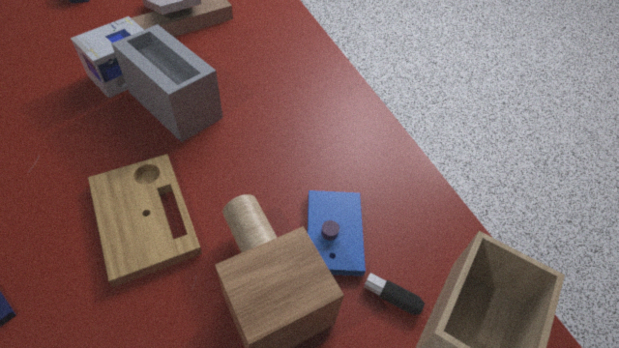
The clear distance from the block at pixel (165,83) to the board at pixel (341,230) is 142 mm.
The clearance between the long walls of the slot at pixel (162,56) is 28 mm.
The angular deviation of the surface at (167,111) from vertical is 0 degrees.
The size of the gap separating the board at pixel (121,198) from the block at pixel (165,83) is 28 mm.
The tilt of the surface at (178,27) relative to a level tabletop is 90 degrees.
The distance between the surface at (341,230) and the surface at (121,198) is 206 mm.
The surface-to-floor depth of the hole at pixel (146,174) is 11 mm.
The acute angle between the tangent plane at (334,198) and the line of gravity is 90 degrees.
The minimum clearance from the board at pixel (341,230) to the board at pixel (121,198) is 93 mm.
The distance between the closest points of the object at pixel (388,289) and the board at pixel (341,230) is 4 mm.
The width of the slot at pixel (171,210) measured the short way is 13 mm.
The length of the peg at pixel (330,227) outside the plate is 9 mm.
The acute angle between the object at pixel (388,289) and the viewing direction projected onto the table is 65 degrees.
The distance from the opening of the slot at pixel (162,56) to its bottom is 16 mm.
